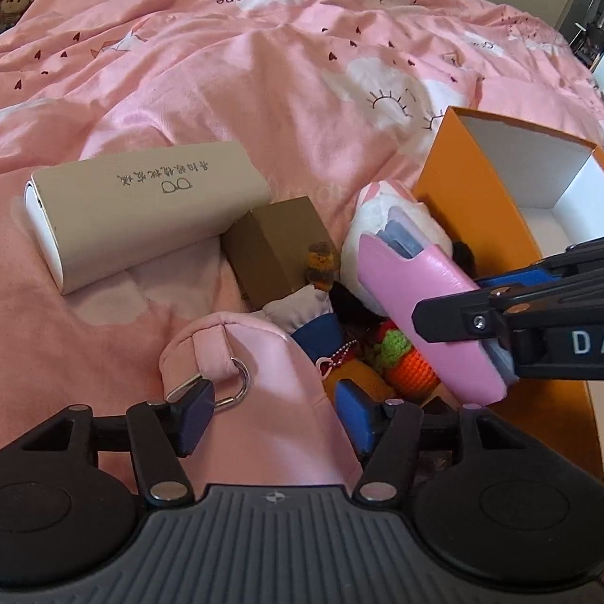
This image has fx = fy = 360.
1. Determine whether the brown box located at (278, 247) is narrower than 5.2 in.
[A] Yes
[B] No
A
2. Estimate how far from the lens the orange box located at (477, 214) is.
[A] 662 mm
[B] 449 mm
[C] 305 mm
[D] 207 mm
D
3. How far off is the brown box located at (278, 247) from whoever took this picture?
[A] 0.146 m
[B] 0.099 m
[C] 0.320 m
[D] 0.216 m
D
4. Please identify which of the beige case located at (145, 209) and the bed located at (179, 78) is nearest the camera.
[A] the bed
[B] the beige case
B
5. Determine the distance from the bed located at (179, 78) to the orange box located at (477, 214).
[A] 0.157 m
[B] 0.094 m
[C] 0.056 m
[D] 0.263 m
D
